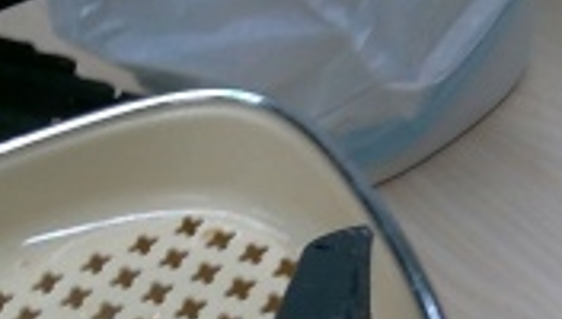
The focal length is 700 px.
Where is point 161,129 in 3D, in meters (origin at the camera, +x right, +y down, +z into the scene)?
(-0.030, -0.007, 0.193)

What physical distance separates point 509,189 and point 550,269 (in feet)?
0.168

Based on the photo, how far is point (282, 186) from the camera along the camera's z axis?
0.599ft

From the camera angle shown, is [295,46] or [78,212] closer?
[78,212]

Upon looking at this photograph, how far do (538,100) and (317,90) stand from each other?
0.147m

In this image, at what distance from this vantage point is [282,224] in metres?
0.184

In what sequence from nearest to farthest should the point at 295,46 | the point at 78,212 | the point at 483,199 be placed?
the point at 78,212 < the point at 295,46 < the point at 483,199

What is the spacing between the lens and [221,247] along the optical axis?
0.189m

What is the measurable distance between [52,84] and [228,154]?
0.597 ft

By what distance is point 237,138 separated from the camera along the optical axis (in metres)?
0.188

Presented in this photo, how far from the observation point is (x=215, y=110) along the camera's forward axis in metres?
0.189

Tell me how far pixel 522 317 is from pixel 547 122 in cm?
12.2

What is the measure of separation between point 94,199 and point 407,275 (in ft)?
0.321

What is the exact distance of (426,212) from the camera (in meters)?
0.315

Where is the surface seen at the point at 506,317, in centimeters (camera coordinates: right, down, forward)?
(8.9, 6.3, 26.2)

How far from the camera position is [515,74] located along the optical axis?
35.5 cm

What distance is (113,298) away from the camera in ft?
0.595

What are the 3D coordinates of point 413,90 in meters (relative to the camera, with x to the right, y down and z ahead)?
(0.052, -0.027, 0.270)

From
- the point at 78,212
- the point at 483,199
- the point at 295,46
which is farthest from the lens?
the point at 483,199

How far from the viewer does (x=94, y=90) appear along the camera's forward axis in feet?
1.169

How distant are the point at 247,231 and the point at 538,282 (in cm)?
14.4

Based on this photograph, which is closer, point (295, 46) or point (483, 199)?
point (295, 46)
